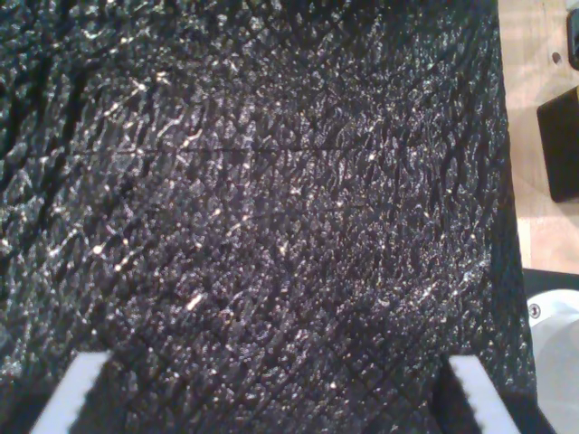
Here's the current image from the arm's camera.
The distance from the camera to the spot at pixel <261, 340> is 0.190 metres.
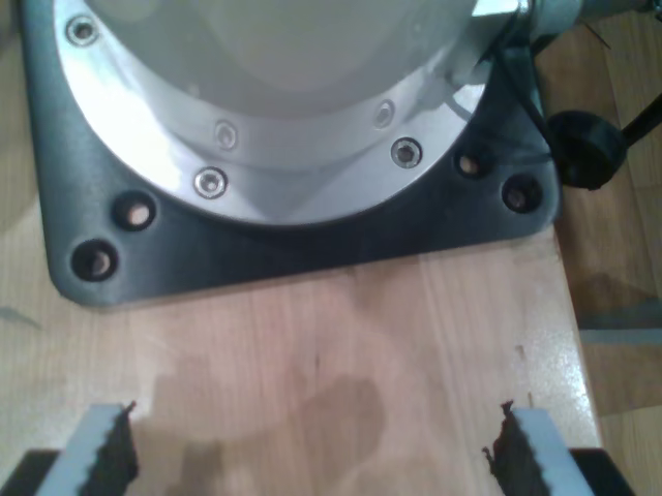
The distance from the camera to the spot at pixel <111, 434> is 0.116 metres.
